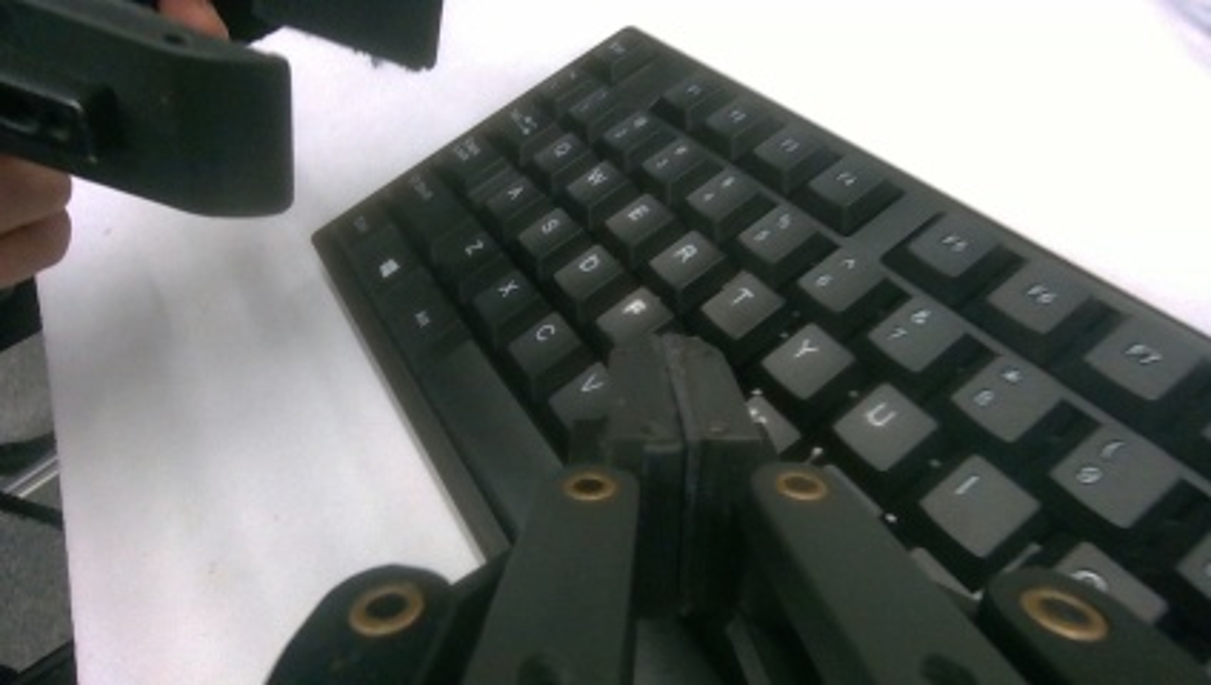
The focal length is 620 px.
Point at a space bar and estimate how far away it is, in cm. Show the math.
Location: (506, 455)
Edge pixels: (459, 456), (527, 415)
Span in the image = √((527 - 459)² + (456 - 415)²) = 79 px
Real span ≈ 1.7 cm
Distance = focal length × real span / span in the image = 620 × 1.7 / 79 = 13.3 cm
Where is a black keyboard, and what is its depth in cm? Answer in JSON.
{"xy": [644, 206], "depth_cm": 15.4}
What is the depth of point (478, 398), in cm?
13.8
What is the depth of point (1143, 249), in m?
0.14
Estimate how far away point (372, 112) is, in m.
0.25
